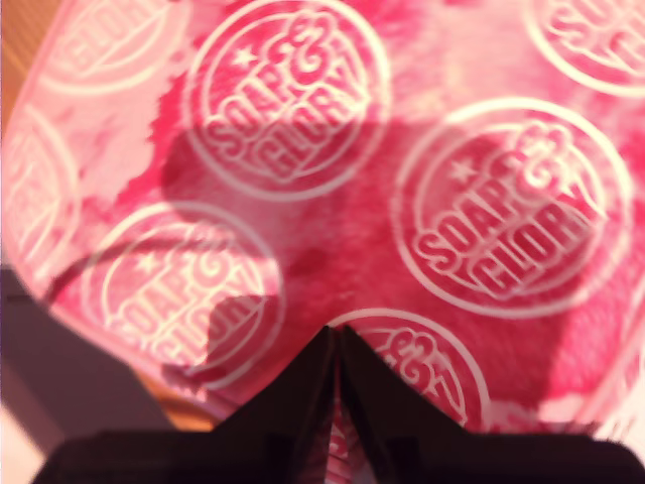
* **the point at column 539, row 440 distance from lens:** 5.6 cm
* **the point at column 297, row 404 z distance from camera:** 8.7 cm
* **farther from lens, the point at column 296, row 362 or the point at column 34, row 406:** The point at column 34, row 406
